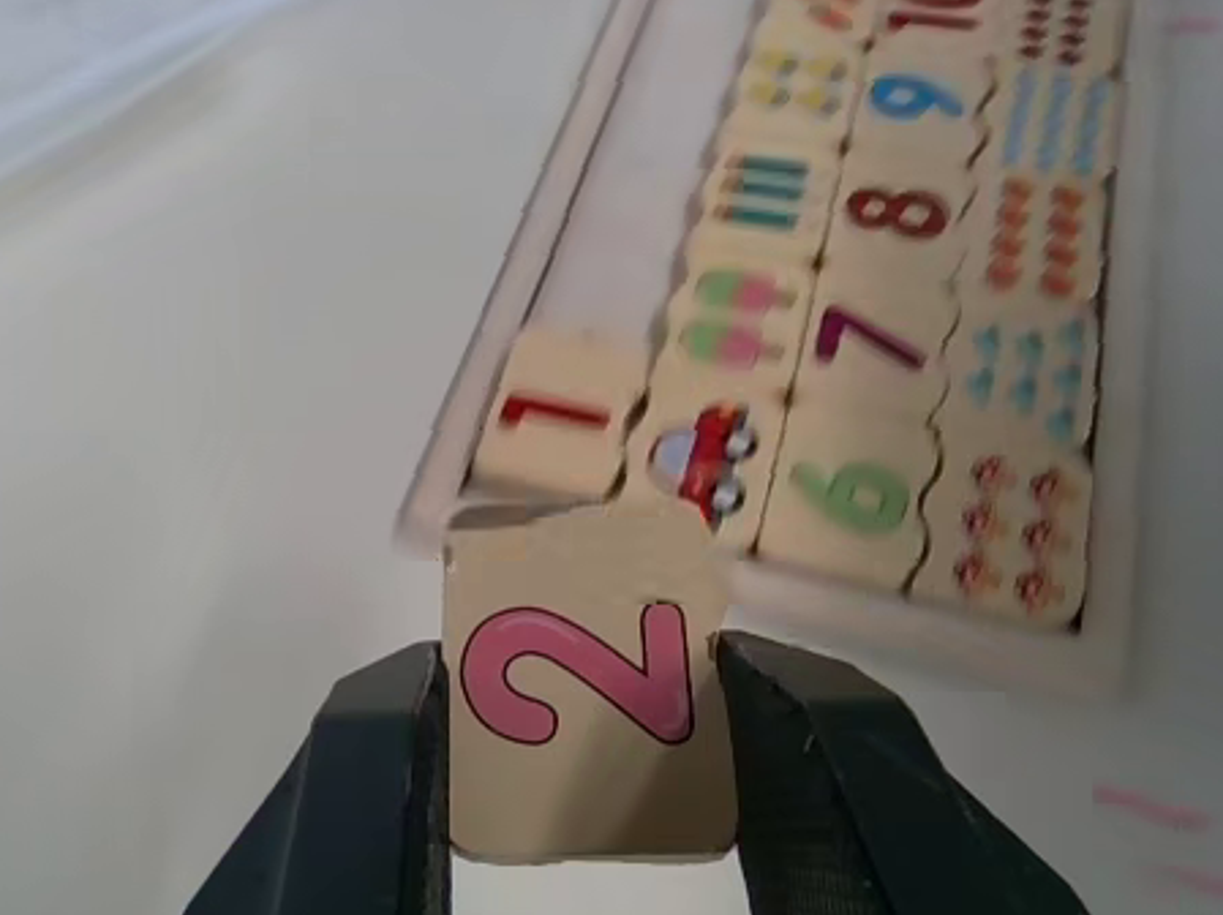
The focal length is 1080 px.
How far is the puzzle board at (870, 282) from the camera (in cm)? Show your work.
Physical span ≈ 13.0 cm
Opposite edges: (530, 203), (1143, 346)
Span in the image = sqrt((1143 - 530)^2 + (346 - 203)^2) = 629 px
Depth = focal length * physical span / span in the image = 1080 * 13.0 / 629 = 22.3 cm
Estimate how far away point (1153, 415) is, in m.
0.205
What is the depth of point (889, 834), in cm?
6.7
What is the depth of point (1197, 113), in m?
0.242
